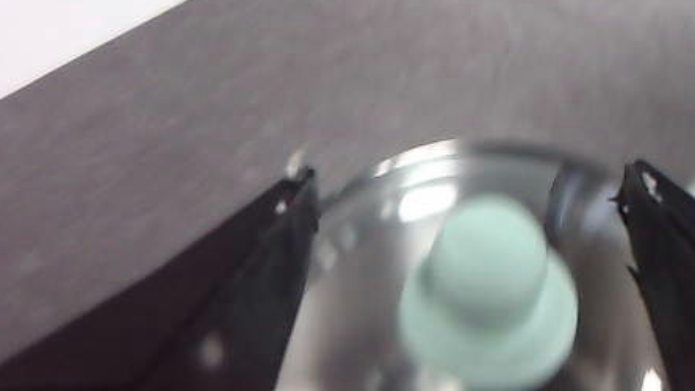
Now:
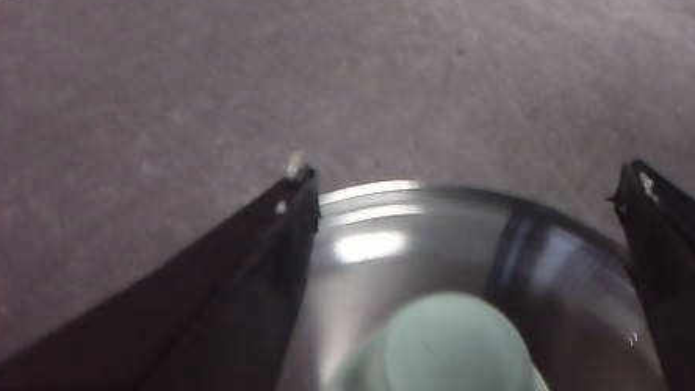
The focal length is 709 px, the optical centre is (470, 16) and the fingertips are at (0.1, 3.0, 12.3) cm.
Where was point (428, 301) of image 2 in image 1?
[473, 211]
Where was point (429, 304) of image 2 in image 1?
[475, 213]
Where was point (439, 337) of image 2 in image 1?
[482, 233]
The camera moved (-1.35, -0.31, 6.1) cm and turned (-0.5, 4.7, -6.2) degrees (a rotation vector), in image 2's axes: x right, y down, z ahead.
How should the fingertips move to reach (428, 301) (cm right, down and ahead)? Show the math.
Match in image 1: (473, 211)
Lens distortion: small
Corrected for the turn = (473, 211) rotated by (0.5, -4.7, 6.2) degrees = (394, 201)
Disparity in y = 201 − 301 = -100 px
Pixels from centre = 201 − 16 = 185 px
Depth = (focal length × move down − pixels from centre × move ahead) / disparity = (709 × (-0.31) − 185 × 6.1) / (-100) = (-219.79 − 1128.5) / (-100) = -1348.29 / (-100) = 13.5 cm
Right of the camera = (x − centre x) × depth / focal length = (428 − 470) × 13.5 / 709 = -0.8 cm
Down from the camera = (y − centre y) × depth / focal length = (301 − 16) × 13.5 / 709 = 5.4 cm
From the fingertips = (right, down, depth) − fingertips = (-0.8, 5.4, 13.5) − (0.1, 3.0, 12.3) = (-0.9, 2.4, 1.2) cm
Is that point where the fingertips would close? no
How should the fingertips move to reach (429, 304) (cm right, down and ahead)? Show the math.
Match in image 1: (475, 213)
Lens distortion: small
Corrected for the turn = (475, 213) rotated by (0.5, -4.7, 6.2) degrees = (396, 203)
Disparity in y = 203 − 304 = -101 px
Pixels from centre = 203 − 16 = 187 px
Depth = (focal length × move down − pixels from centre × move ahead) / disparity = (709 × (-0.31) − 187 × 6.1) / (-101) = (-219.79 − 1140.7) / (-101) = -1360.49 / (-101) = 13.5 cm
Right of the camera = (x − centre x) × depth / focal length = (429 − 470) × 13.5 / 709 = -0.8 cm
Down from the camera = (y − centre y) × depth / focal length = (304 − 16) × 13.5 / 709 = 5.5 cm
From the fingertips = (right, down, depth) − fingertips = (-0.8, 5.5, 13.5) − (0.1, 3.0, 12.3) = (-0.9, 2.5, 1.2) cm
Is that point where the fingertips would close? no
